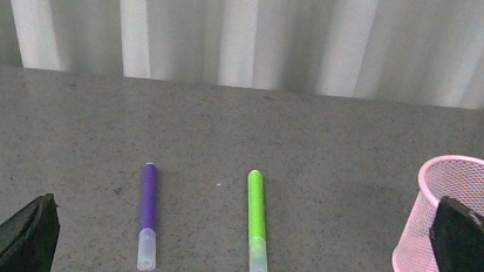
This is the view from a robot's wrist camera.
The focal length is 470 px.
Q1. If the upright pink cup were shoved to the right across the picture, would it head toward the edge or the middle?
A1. the edge

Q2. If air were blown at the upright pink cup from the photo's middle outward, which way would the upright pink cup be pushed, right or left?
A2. right

